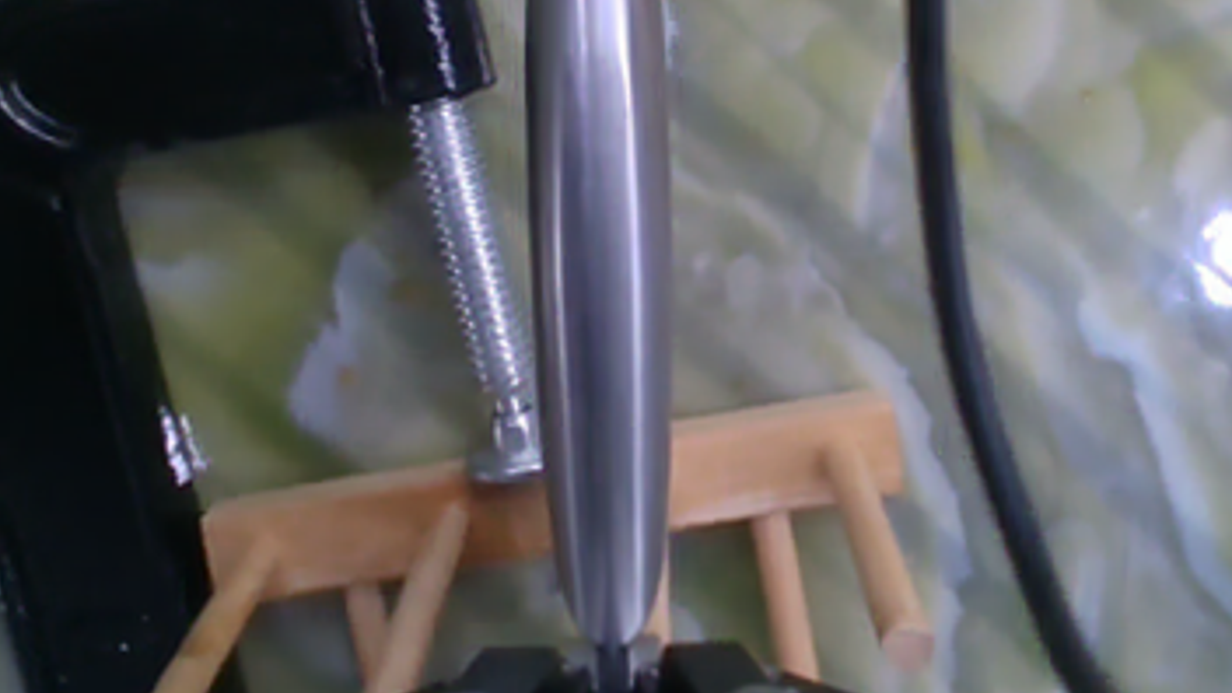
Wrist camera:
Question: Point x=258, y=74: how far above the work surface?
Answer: ~2.1 centimeters

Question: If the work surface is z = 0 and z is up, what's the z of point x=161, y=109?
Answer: ~1.9 centimeters

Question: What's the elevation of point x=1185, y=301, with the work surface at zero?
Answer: ~0.0 centimeters

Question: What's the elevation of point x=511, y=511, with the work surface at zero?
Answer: ~1.7 centimeters

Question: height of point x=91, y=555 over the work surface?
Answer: ~1.6 centimeters

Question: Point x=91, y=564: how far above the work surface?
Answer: ~1.6 centimeters

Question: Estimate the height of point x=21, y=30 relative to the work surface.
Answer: ~1.7 centimeters

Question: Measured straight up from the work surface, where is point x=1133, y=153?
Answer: ~0.0 centimeters

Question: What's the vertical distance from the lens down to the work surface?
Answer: ~34.4 centimeters

